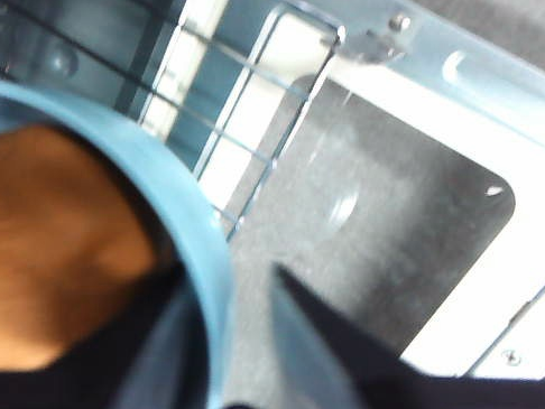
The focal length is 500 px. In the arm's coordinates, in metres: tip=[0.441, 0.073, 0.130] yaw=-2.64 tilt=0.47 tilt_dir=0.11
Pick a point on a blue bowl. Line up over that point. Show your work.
Blue bowl: pixel (203, 247)
Where the gripper would land: (232, 274)
Gap right in the picture: about 0.001 m
Gap up in the picture: about 0.013 m
Picture right, in the arm's axes = (cos(yaw), sin(yaw)) = (cos(-2.64), sin(-2.64)) = (-0.877, -0.481)
Picture up, in the arm's axes = (-sin(yaw), cos(yaw)) = (0.481, -0.877)
Move = gap right * picture right + gap up * picture up = 0.001 * (-0.877, -0.481) + 0.013 * (0.481, -0.877) = (0.005, -0.012) m
Target = tip + move = (0.441, 0.073) + (0.005, -0.012) = (0.446, 0.061) m
Distance to move = sqrt(0.005^2 + (-0.012)^2) = 0.013 m
Already lined up (within 0.02 m)? 0.013 < 0.02, so yes
